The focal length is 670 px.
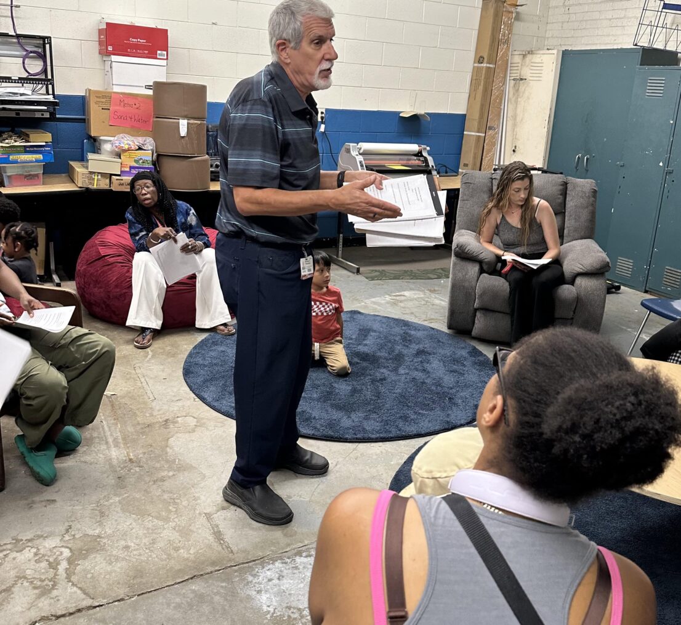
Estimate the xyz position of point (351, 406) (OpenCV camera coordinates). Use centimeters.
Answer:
(5, 44, 315)

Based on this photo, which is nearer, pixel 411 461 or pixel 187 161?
pixel 411 461

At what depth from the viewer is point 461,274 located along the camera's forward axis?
13.4 ft

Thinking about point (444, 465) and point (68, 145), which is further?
point (68, 145)

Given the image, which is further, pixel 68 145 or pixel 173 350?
pixel 68 145

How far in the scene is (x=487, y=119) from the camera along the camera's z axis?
6.51 m

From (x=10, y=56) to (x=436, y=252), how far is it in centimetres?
392

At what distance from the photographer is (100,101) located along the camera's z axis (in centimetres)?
461

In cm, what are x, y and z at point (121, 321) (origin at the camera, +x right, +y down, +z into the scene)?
(-130, 5, 398)

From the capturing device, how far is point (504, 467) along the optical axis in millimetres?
901

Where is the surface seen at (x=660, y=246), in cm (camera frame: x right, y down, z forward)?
(254, -52, 531)

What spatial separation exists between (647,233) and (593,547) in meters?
5.09

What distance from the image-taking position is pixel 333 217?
6324 mm

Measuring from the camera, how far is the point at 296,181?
202 cm

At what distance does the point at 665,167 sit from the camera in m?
5.20

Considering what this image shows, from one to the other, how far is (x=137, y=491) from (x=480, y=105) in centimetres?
520

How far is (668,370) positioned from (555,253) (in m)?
1.69

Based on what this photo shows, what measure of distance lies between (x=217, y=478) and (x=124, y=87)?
3215 millimetres

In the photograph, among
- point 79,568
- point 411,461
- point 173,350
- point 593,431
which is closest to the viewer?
point 593,431

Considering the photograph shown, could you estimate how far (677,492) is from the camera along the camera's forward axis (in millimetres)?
1808

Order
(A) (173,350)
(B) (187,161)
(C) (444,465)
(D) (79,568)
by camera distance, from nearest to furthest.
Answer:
(C) (444,465) < (D) (79,568) < (A) (173,350) < (B) (187,161)

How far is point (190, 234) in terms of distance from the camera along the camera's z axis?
4.10 m

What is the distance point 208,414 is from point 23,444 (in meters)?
0.79
